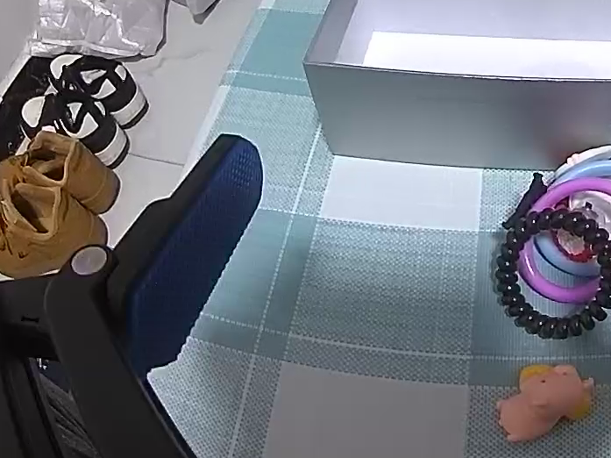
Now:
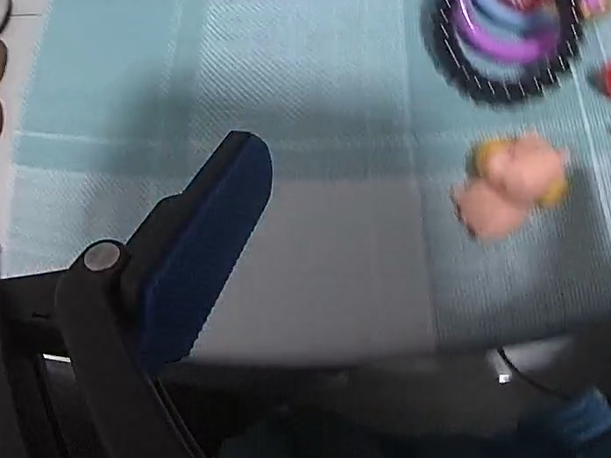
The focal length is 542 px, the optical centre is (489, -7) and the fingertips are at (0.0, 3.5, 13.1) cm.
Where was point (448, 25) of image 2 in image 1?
[510, 270]
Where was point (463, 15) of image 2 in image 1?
[524, 261]
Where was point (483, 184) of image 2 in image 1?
[521, 399]
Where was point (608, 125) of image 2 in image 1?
out of view
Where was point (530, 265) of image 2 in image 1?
out of view
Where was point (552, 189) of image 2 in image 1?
[576, 408]
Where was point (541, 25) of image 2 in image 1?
[590, 273]
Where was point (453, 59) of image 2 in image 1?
[512, 297]
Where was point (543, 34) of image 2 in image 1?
[591, 282]
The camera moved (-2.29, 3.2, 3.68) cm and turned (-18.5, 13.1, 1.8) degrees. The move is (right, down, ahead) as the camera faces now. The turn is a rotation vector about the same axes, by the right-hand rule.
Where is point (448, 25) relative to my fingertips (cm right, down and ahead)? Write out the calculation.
Same point in image 1: (510, 270)
Lens distortion: too large to triangulate
Estimated depth ≈ 17.5 cm
Right of the camera = (x − centre x) × depth ÷ focal length = (448 − 489) × 17.5 ÷ 542 = -1.3 cm
Down from the camera = (y − centre y) × depth ÷ focal length = (25 − (-7)) × 17.5 ÷ 542 = 1.0 cm
From the fingertips = (right, down, depth) − fingertips = (-1.3, 1.0, 17.5) − (0.0, 3.5, 13.1) = (-1.3, -2.5, 4.4) cm
Would closing now pinch that exact spot? no
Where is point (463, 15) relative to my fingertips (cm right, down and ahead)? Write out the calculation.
Same point in image 1: (524, 261)
Lens distortion: too large to triangulate
Estimated depth ≈ 18.1 cm
Right of the camera = (x − centre x) × depth ÷ focal length = (463 − 489) × 18.1 ÷ 542 = -0.9 cm
Down from the camera = (y − centre y) × depth ÷ focal length = (15 − (-7)) × 18.1 ÷ 542 = 0.7 cm
From the fingertips = (right, down, depth) − fingertips = (-0.9, 0.7, 18.1) − (0.0, 3.5, 13.1) = (-0.9, -2.8, 5.0) cm
Would closing now pinch that exact spot? no
